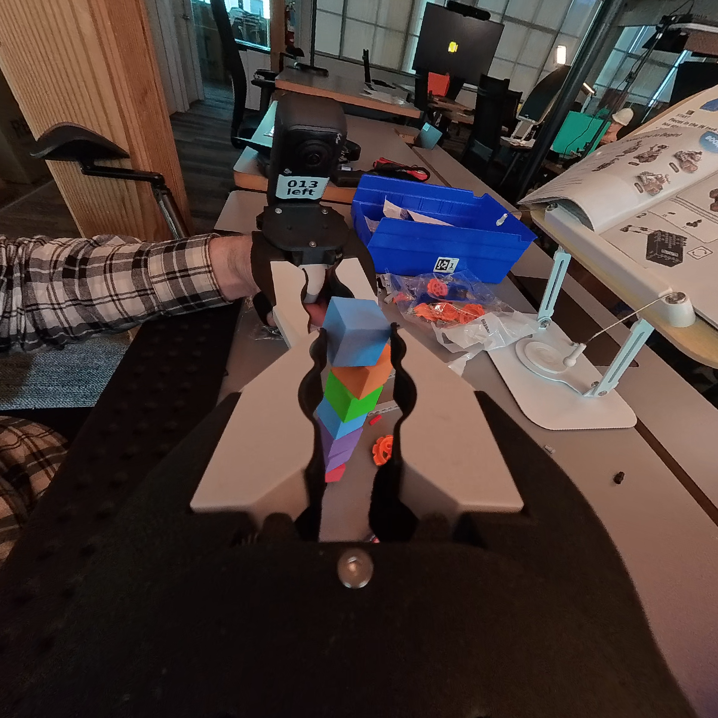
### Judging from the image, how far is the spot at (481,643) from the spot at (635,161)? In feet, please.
1.5

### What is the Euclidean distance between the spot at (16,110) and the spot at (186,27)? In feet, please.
11.7

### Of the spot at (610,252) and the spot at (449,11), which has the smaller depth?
spot at (610,252)

